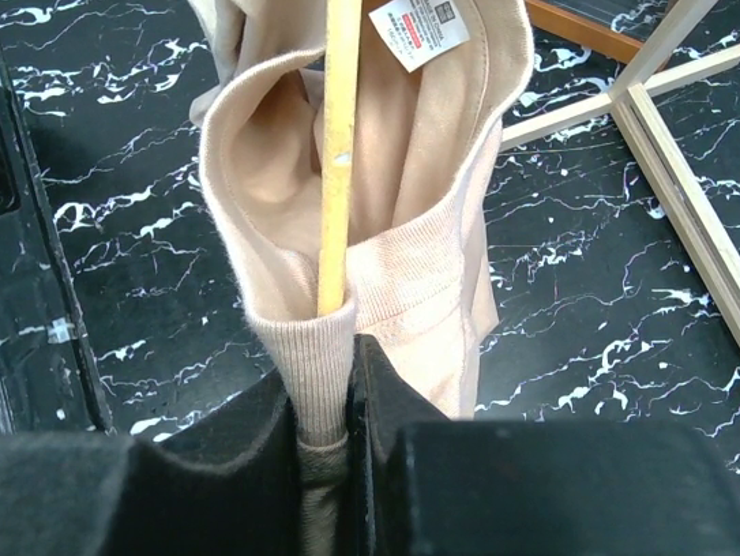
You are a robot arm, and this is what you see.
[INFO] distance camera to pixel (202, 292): 18.1 in
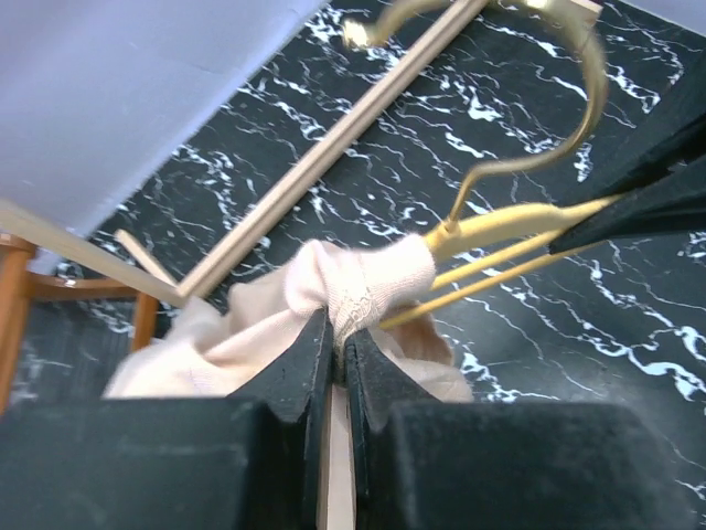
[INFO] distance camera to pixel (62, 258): 22.0 in
